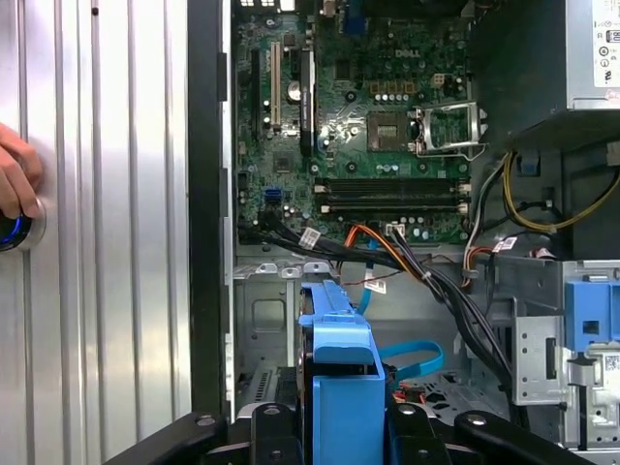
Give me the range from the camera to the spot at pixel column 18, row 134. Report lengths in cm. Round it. 42 centimetres
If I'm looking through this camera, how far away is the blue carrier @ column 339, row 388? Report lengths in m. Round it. 0.11 metres
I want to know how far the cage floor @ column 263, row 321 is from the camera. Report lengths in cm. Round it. 42 centimetres
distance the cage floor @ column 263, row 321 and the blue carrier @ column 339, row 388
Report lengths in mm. 312 millimetres
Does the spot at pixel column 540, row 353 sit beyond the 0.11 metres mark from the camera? yes
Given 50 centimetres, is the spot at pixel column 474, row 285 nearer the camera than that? yes
